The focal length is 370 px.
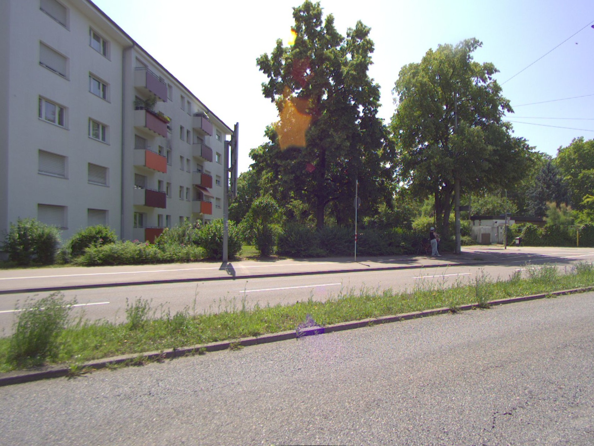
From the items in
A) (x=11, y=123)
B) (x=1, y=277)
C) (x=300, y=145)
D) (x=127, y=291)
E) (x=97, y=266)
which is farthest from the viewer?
(x=300, y=145)

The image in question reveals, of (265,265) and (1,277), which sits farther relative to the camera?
(265,265)

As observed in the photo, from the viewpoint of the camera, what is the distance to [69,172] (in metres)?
21.3

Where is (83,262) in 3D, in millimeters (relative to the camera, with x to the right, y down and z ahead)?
(-8433, 1518, 14915)

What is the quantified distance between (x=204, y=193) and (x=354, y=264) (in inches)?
993

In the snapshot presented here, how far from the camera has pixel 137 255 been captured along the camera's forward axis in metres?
15.6

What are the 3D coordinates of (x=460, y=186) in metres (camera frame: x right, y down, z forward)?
(11.80, -2.54, 25.90)

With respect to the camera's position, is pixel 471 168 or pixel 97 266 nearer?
pixel 97 266

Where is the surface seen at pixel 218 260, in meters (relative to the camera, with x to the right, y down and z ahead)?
(-3.40, 1.57, 16.13)

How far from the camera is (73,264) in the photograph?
47.4 ft

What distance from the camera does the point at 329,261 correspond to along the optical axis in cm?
1600

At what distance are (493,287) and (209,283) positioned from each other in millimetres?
7188

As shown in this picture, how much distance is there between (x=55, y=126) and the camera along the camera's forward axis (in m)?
20.3

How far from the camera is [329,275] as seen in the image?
12.1 meters

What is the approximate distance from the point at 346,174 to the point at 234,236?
1229 centimetres

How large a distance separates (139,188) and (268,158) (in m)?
9.17

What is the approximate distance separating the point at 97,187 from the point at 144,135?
6082 millimetres

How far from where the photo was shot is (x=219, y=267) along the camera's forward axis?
14.0 meters

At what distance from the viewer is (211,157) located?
43.6 meters

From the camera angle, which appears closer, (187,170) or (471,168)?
(471,168)

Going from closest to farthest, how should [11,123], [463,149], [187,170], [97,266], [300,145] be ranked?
1. [97,266]
2. [11,123]
3. [463,149]
4. [300,145]
5. [187,170]

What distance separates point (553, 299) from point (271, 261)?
10983 millimetres

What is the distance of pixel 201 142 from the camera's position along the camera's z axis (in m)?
39.2
